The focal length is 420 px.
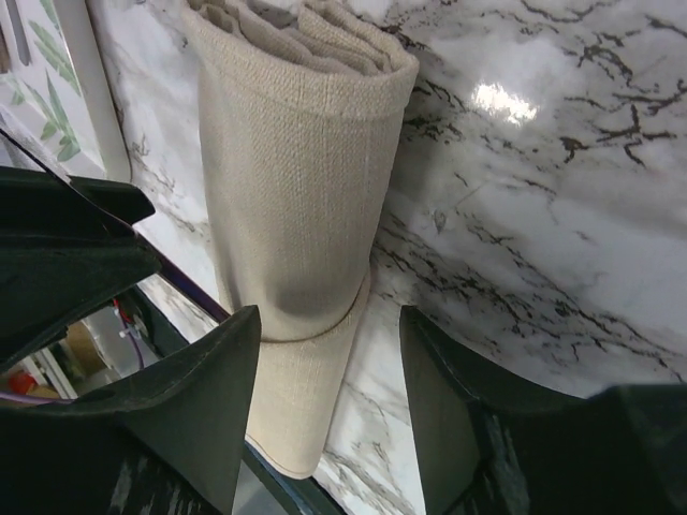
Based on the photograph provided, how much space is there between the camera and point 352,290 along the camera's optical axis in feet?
0.481

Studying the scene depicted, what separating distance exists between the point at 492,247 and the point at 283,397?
136 millimetres

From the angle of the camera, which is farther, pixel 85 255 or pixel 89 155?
pixel 89 155

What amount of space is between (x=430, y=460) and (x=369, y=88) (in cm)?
8.7

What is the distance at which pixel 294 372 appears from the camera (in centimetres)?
18.6

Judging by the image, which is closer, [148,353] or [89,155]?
[89,155]

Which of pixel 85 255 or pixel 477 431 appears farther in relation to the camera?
pixel 85 255

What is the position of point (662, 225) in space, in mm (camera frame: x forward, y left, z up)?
(86, -66, 7)

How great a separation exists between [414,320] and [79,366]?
8.979ft

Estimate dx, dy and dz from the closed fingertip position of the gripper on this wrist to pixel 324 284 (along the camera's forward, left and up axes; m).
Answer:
(-0.008, 0.001, 0.011)

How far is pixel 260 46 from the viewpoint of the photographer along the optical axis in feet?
0.366

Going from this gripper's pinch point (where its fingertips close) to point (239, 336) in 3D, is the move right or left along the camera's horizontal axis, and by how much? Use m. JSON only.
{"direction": "left", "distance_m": 0.024}

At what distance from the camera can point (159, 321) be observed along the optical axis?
1.468 feet

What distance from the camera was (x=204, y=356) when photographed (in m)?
0.098

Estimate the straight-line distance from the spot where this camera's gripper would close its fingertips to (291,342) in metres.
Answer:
0.030

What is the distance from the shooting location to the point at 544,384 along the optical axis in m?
0.127

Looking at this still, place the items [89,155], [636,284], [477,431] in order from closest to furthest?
[477,431] → [636,284] → [89,155]

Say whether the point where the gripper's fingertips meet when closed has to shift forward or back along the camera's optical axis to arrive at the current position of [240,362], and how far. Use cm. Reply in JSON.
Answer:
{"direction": "back", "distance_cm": 2.8}

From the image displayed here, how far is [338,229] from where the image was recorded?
4.83 inches

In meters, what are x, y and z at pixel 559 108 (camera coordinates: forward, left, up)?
(0.090, -0.046, 0.032)

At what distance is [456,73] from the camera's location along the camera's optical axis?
0.333 feet

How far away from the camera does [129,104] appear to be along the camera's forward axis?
0.243 meters

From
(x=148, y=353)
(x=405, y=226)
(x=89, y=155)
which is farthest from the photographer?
(x=148, y=353)

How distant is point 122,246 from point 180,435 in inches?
2.62

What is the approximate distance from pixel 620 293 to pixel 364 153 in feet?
0.229

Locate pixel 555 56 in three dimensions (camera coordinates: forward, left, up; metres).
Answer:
(0.086, -0.043, 0.042)

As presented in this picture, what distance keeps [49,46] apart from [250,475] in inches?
17.55
